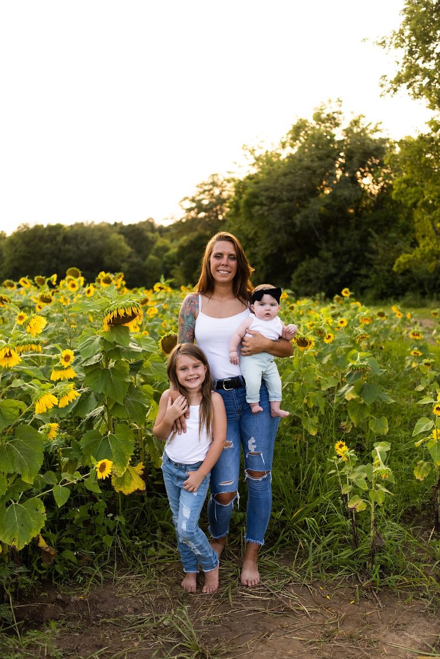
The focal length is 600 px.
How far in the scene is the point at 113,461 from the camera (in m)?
3.02

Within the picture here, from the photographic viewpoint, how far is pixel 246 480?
10.5ft

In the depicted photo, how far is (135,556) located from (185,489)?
682 millimetres

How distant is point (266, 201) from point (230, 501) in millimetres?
24318

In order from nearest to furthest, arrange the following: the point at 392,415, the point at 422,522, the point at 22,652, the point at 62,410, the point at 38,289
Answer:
the point at 22,652, the point at 62,410, the point at 422,522, the point at 392,415, the point at 38,289

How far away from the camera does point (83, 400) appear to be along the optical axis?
3125 millimetres

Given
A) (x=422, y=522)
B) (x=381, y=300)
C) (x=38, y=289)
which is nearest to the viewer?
(x=422, y=522)

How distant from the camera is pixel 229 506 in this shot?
3.10 metres

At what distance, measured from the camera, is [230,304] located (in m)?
3.20

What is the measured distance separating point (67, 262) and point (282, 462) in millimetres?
40023

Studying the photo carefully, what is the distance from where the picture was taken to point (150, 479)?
376 cm

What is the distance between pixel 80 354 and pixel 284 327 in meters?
1.07

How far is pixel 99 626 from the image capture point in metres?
2.79

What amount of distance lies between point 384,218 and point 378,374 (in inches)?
860

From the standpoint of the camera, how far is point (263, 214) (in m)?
27.2

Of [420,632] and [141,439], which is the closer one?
[420,632]

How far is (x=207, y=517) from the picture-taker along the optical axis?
11.6ft

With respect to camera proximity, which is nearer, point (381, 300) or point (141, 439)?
point (141, 439)

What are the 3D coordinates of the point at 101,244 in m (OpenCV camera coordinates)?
(-8.50, -6.06, 43.19)

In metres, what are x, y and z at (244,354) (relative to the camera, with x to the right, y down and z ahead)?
(0.12, 0.12, 3.01)

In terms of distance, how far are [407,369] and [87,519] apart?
3413 mm

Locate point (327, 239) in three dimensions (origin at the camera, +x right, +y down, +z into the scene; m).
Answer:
(4.61, -3.88, 25.92)

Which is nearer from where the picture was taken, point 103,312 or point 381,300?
point 103,312
